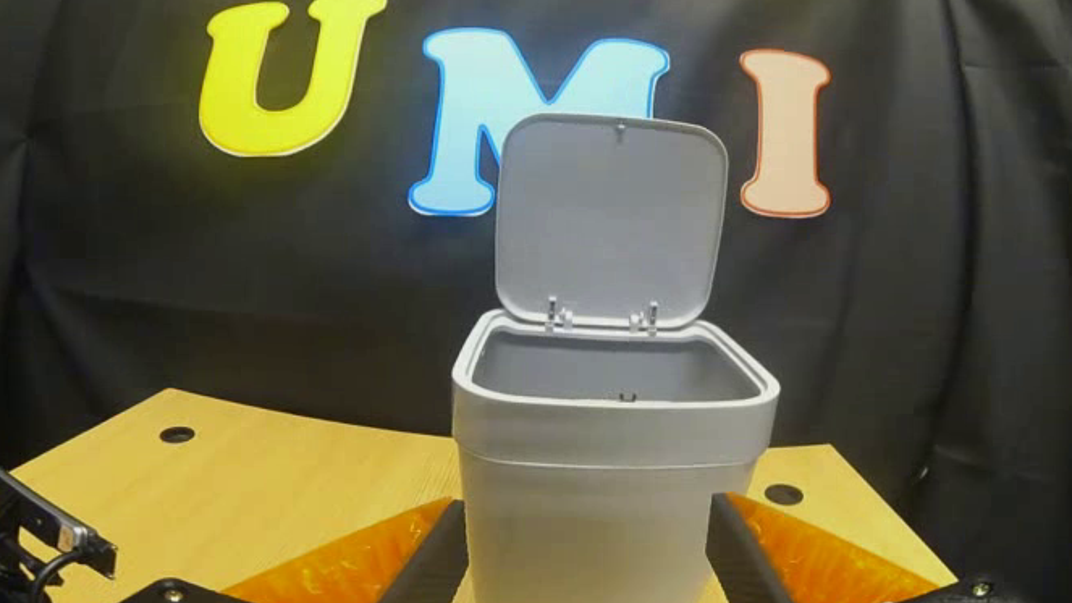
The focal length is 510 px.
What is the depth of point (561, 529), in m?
0.274
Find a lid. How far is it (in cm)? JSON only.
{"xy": [613, 180], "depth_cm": 40.5}
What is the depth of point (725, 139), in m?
0.693
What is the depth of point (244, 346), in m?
0.640
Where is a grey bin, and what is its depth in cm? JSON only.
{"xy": [628, 411], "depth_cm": 25.3}
